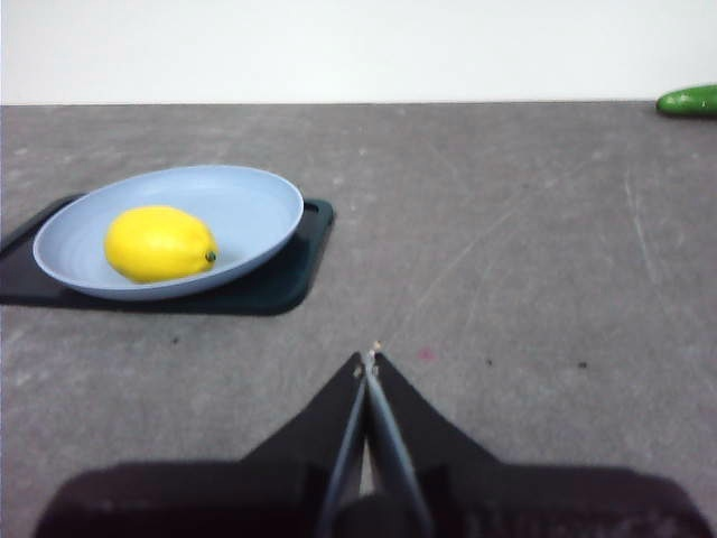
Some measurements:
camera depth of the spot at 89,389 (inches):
11.6
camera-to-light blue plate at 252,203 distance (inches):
17.7
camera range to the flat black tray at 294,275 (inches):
14.7
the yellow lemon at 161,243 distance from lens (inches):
12.9
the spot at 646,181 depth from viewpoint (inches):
19.4
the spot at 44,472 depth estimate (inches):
9.8
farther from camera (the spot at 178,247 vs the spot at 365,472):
spot at 178,247
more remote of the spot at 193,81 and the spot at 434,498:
spot at 193,81
